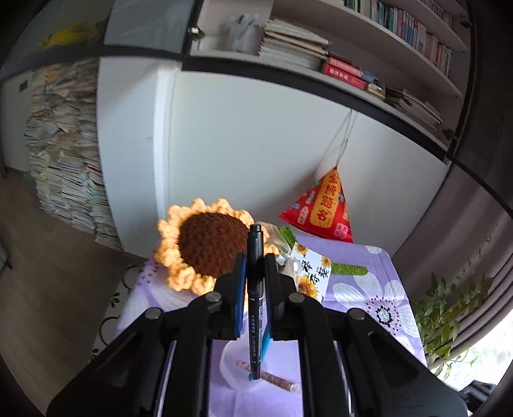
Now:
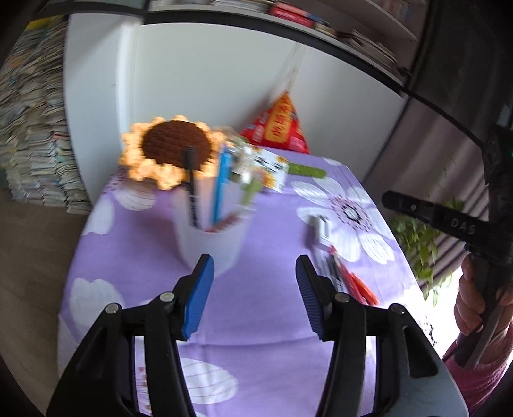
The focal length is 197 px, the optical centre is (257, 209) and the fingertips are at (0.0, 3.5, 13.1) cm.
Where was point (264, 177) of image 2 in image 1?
[307, 289]
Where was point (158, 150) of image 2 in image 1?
[198, 256]
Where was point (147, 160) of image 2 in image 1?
[186, 269]
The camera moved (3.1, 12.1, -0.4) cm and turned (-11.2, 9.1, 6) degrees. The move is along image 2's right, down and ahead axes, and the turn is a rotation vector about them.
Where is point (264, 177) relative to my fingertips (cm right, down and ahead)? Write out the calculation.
In image 1: (307, 289)
Lens distortion: too large to triangulate
Depth ≈ 34.4 cm
Right of the camera = (x - centre x) * depth / focal length = (264 - 257) * 34.4 / 197 = 1.2 cm
Down from the camera = (y - centre y) * depth / focal length = (177 - 209) * 34.4 / 197 = -5.6 cm
From the fingertips = (right, down, depth) - fingertips = (1.2, -5.6, 34.4) - (0.0, 3.5, 13.1) = (1.2, -9.1, 21.3) cm
Is that point where the fingertips would close? no
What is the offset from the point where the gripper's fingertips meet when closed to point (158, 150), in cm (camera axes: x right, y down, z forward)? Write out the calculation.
In image 1: (198, 256)
Lens distortion: too large to triangulate
Depth ≈ 26.9 cm
Right of the camera ≈ -15.3 cm
Down from the camera ≈ -9.1 cm
From the fingertips = (right, down, depth) - fingertips = (-15.3, -9.1, 26.9) - (0.0, 3.5, 13.1) = (-15.3, -12.6, 13.8) cm
Is that point where the fingertips would close? no
